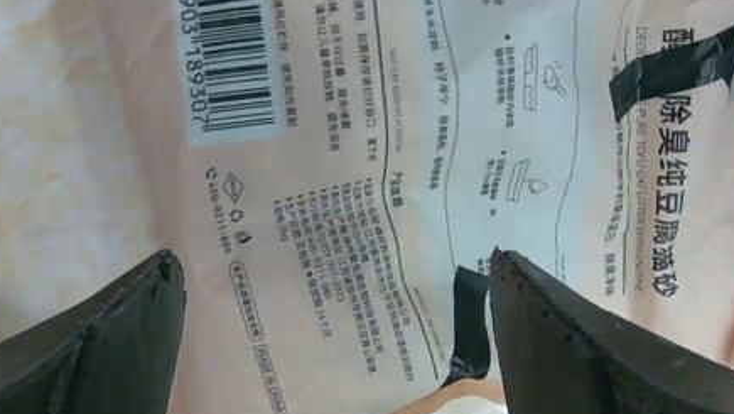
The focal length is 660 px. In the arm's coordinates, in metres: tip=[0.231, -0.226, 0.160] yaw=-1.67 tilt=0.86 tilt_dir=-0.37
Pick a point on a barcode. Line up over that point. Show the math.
Barcode: at (230, 73)
Going straight down, the gripper lands at: (268, 226)
Offset right in the picture ≈ -0.014 m
Offset up in the picture ≈ 0.052 m
Picture right, in the arm's axes = (cos(yaw), sin(yaw)) = (cos(-1.67), sin(-1.67)) = (-0.099, -0.995)
Picture up, in the arm's axes = (-sin(yaw), cos(yaw)) = (0.995, -0.099)
Move = offset right × picture right + offset up × picture up = -0.014 × (-0.099, -0.995) + 0.052 × (0.995, -0.099) = (0.053, 0.009) m
Target = tip + move = (0.231, -0.226) + (0.053, 0.009) = (0.284, -0.217) m
Distance to move = √(0.053² + 0.009²) = 0.054 m
Lined up already (within 0.02 m)? 0.054 ≥ 0.02, so no
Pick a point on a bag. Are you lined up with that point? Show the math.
Bag: at (387, 80)
Going straight down, the gripper lands at: (268, 226)
Offset right in the picture ≈ 0.036 m
Offset up in the picture ≈ 0.050 m
Picture right, in the arm's axes = (cos(yaw), sin(yaw)) = (cos(-1.67), sin(-1.67)) = (-0.099, -0.995)
Picture up, in the arm's axes = (-sin(yaw), cos(yaw)) = (0.995, -0.099)
Move = offset right × picture right + offset up × picture up = 0.036 × (-0.099, -0.995) + 0.050 × (0.995, -0.099) = (0.046, -0.041) m
Target = tip + move = (0.231, -0.226) + (0.046, -0.041) = (0.277, -0.267) m
Distance to move = √(0.046² + (-0.041)²) = 0.062 m
Lined up (within 0.02 m)? 0.062 ≥ 0.02, so no
